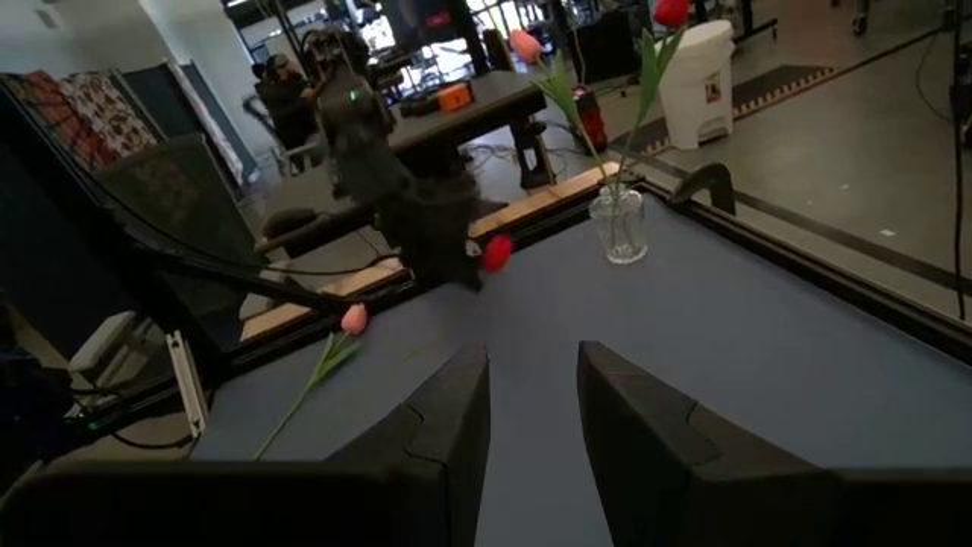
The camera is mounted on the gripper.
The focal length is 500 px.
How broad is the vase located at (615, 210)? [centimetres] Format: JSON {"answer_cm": 6.0}
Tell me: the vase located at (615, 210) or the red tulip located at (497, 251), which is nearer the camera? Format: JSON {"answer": "vase"}
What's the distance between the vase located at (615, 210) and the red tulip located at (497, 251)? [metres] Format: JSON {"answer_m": 0.211}
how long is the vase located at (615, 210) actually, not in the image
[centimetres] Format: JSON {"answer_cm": 10.0}
